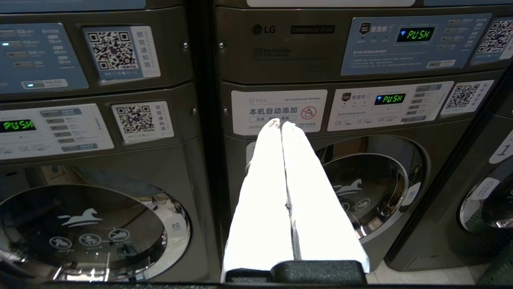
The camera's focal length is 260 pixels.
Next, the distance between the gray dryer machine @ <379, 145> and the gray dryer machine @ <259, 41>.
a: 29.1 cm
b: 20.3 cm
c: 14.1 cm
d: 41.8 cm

d

